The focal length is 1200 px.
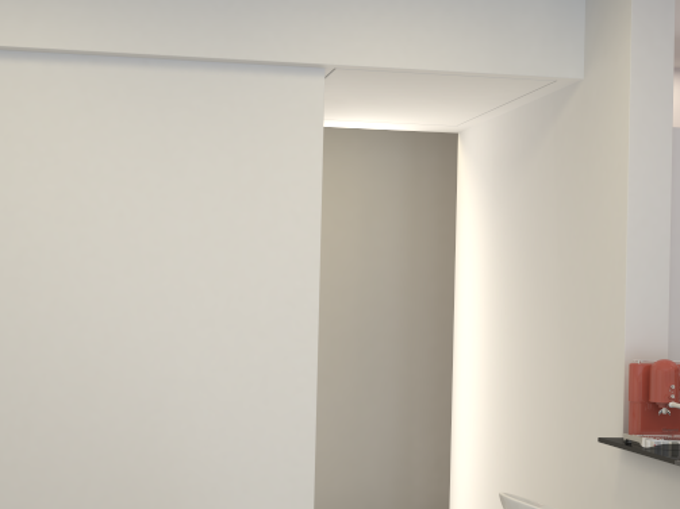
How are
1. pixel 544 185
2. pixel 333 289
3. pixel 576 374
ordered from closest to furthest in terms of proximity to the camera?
pixel 576 374 < pixel 544 185 < pixel 333 289

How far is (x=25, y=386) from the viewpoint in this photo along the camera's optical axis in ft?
16.4

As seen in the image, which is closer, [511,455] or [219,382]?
[219,382]

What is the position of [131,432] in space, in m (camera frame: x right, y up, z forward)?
(-0.89, -0.76, 5.07)

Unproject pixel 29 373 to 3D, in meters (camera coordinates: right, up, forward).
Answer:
(-1.31, -0.50, 4.99)

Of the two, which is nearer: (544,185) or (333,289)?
(544,185)

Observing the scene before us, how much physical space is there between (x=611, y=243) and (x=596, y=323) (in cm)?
36

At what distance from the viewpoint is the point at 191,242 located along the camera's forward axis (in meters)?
5.15

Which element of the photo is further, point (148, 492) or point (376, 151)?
point (376, 151)

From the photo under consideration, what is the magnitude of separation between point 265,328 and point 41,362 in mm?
970

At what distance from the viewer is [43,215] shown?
5.02 m

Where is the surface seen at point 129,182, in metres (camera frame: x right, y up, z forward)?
(-0.91, 0.31, 5.10)

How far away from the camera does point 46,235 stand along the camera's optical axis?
16.5 ft

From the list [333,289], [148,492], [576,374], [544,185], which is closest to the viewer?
[148,492]

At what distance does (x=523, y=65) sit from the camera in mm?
5390

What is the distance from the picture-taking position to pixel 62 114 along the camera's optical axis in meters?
5.05

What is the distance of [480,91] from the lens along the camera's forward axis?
5.80 metres

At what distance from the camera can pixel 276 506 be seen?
5.19 metres

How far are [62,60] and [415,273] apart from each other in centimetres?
434

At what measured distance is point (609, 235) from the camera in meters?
5.13

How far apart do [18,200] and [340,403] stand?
13.8ft

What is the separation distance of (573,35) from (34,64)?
238 cm

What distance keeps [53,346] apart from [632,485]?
245 centimetres
